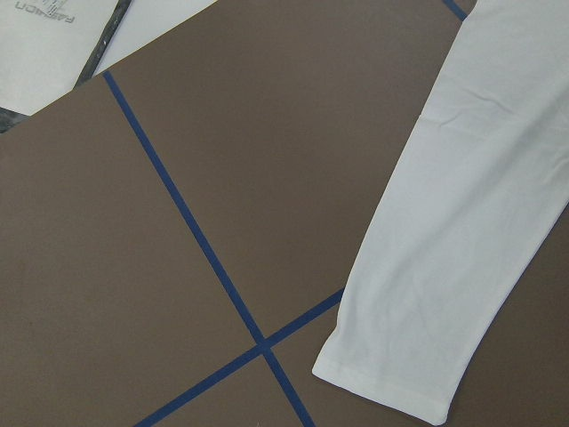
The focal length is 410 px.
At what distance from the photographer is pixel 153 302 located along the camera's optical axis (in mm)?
446

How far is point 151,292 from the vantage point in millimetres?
450

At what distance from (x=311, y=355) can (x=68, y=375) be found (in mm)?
259

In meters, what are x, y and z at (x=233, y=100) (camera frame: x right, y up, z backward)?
(-0.062, 0.139, -0.499)

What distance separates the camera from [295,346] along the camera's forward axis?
1.371 ft

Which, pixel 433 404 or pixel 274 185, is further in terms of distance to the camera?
pixel 274 185

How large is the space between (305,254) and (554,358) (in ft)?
0.838

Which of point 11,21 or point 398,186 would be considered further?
point 11,21

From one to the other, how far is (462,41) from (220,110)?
296mm

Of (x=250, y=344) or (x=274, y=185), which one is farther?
(x=274, y=185)

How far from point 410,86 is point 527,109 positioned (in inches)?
5.04

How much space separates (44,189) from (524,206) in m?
0.541

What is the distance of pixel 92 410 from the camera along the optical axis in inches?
16.71

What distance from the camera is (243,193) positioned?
0.467 m

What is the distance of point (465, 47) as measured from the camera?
0.480 m

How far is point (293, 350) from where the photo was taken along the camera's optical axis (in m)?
0.417

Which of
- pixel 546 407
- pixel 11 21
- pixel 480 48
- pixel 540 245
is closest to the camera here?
pixel 546 407

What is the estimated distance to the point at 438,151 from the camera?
0.452 metres

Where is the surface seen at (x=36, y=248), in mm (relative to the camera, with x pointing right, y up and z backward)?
(-289, -38, -479)

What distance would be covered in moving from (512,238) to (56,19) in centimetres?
76.0

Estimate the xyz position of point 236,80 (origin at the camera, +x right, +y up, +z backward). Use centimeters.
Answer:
(-5.9, 16.6, -50.5)

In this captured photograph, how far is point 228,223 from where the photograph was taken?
460 mm

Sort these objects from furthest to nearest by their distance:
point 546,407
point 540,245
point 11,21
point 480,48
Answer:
point 11,21
point 480,48
point 540,245
point 546,407
